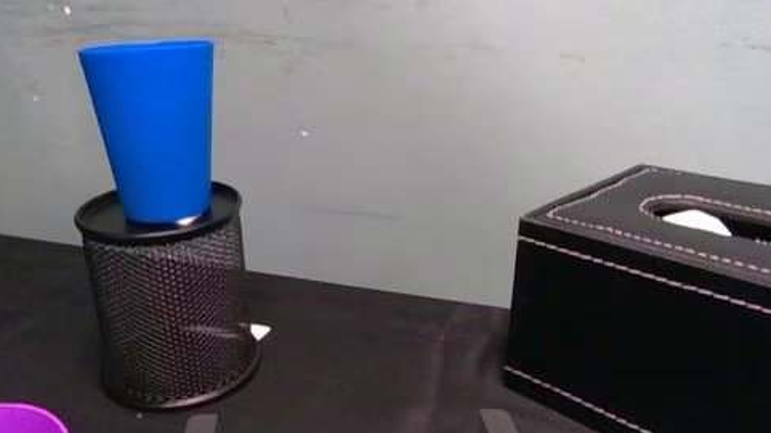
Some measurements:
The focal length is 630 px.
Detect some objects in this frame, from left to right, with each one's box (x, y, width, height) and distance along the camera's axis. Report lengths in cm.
1. black mesh pen holder: [75, 183, 185, 226]; 30.3 cm
2. blue cup: [79, 40, 134, 183]; 28.1 cm

